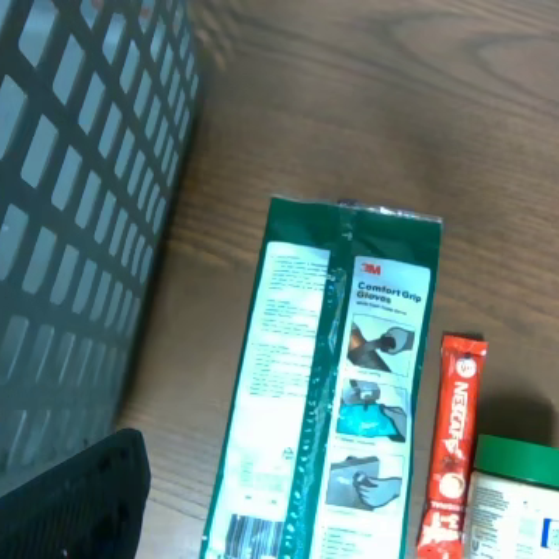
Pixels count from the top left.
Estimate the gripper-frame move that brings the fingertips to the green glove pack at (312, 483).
left by 1.1 in / down by 8.0 in / forward by 6.9 in
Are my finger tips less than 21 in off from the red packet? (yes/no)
yes
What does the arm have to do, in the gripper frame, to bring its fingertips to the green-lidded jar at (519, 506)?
right by 3.9 in / down by 7.2 in / forward by 5.5 in
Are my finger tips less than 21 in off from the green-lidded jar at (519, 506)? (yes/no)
yes
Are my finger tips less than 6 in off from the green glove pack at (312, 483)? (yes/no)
no
